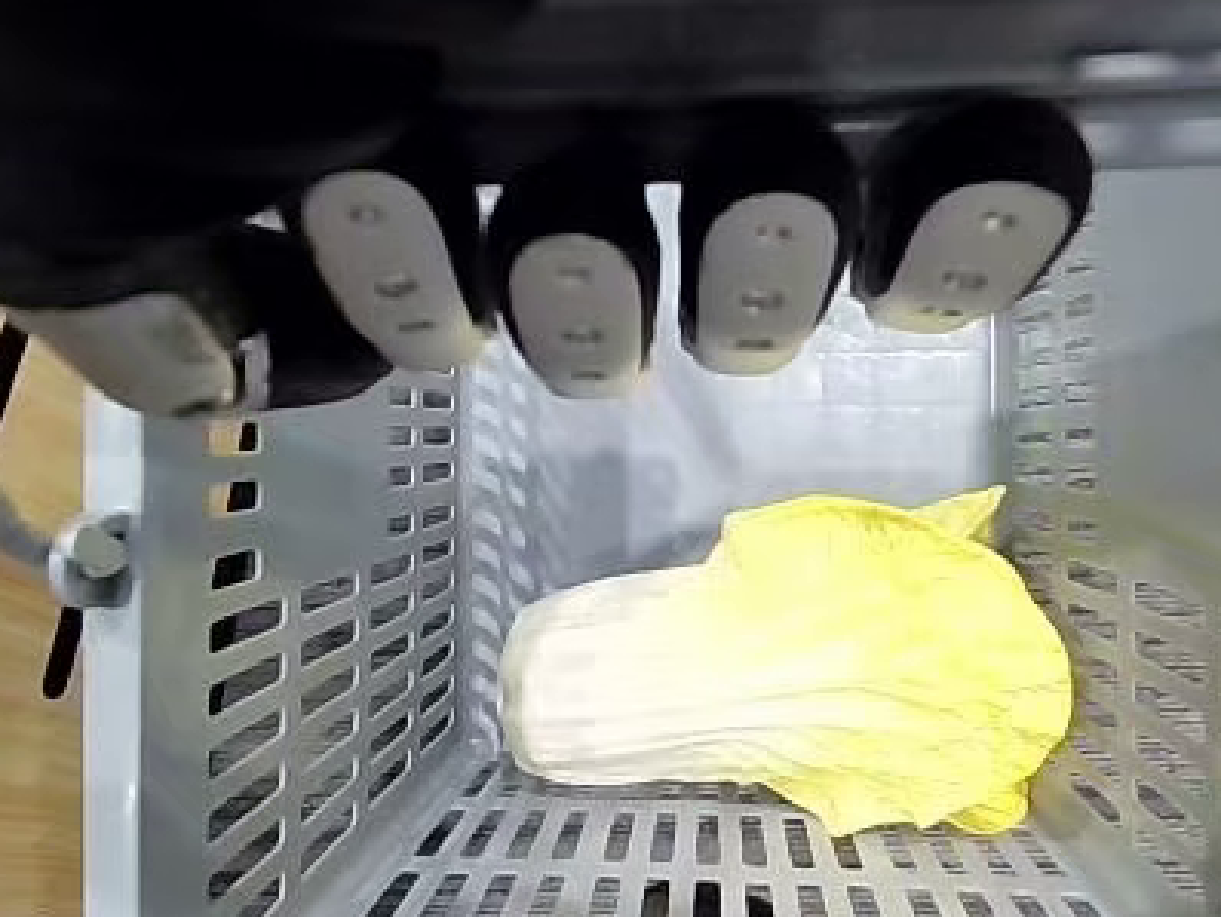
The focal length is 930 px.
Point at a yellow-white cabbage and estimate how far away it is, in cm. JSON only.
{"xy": [808, 676], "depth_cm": 33.2}
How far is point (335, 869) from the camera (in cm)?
26.6
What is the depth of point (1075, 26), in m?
0.073
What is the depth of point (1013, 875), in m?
0.277
